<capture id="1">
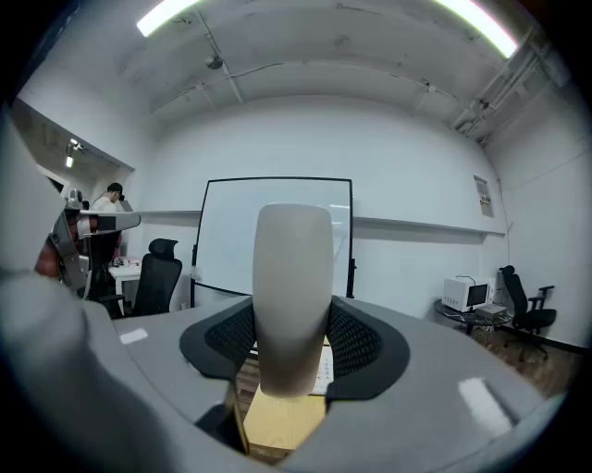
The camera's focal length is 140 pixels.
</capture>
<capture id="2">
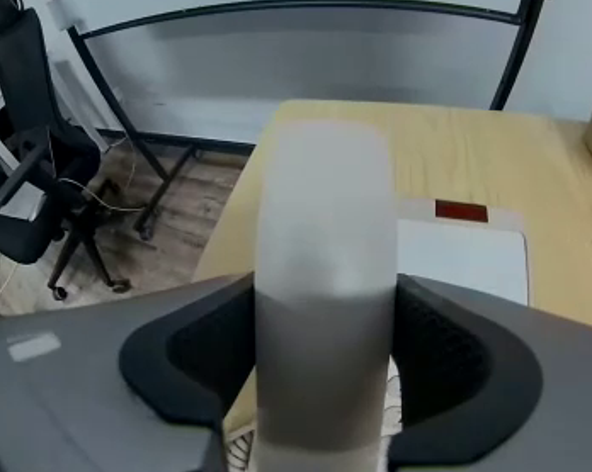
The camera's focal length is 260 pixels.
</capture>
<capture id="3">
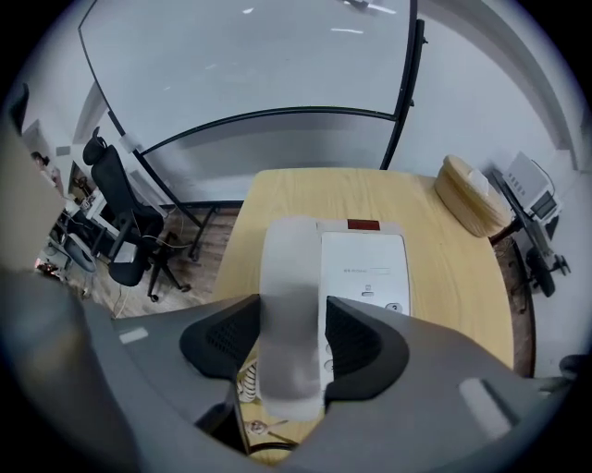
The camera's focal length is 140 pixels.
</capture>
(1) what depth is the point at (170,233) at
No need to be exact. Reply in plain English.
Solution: The camera is 117 cm from the point at (170,233).
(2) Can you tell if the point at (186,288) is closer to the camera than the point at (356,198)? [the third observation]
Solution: No.
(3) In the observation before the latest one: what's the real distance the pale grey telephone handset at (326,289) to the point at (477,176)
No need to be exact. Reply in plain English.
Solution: Looks like 27 cm.
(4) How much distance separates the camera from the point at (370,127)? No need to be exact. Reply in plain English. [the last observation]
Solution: Roughly 58 cm from the viewpoint.
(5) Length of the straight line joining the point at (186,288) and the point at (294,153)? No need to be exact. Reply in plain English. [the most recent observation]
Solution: About 135 cm.
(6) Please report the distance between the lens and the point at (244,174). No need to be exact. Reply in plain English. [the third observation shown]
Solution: Somewhere near 95 cm.
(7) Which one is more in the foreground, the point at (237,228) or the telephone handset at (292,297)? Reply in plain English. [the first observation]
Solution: The telephone handset at (292,297) is closer.
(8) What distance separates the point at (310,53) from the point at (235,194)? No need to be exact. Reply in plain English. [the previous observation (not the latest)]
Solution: It's about 70 cm.
